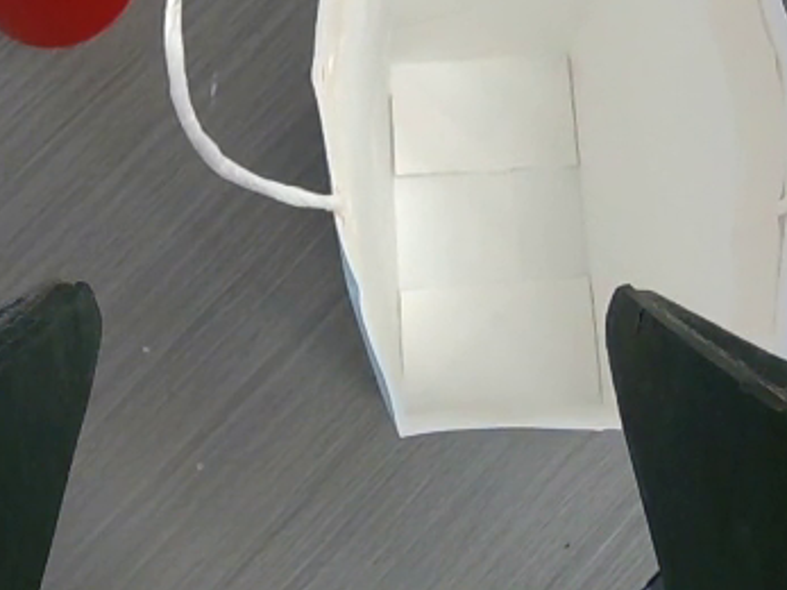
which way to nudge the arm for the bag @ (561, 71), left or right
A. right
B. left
A

